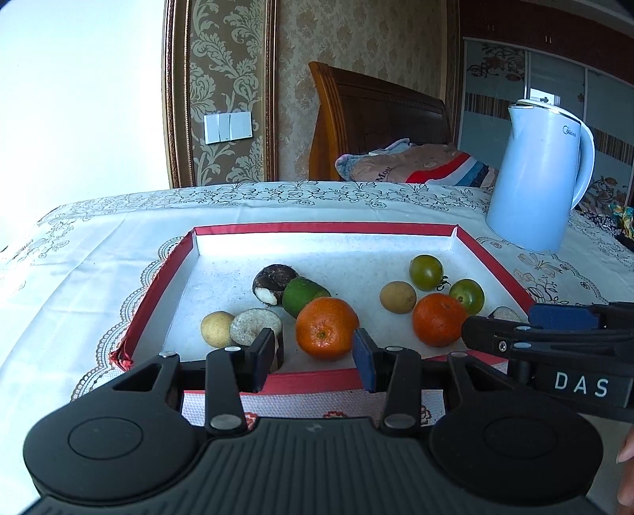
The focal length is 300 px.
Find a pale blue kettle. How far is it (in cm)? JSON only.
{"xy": [542, 181], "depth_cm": 33.5}
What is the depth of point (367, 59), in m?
1.289
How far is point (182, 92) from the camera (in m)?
0.658
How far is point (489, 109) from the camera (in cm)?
270.8
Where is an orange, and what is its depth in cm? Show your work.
Location: (327, 322)
Endpoints: (315, 357), (336, 298)
Size in the image = sqrt((336 - 315)^2 + (357 - 298)^2) = 63 px
Real size: about 4.2 cm
Depth = focal length * real size / size in the image = 300 * 4.2 / 63 = 20.0 cm
